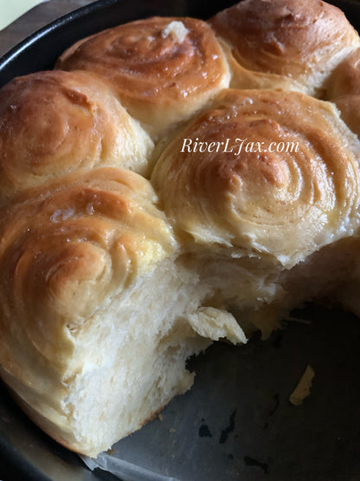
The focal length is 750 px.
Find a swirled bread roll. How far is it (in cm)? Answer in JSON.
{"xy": [156, 68], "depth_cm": 35.2}
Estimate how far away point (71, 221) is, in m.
0.312
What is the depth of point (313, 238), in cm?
31.7
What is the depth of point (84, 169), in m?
0.331
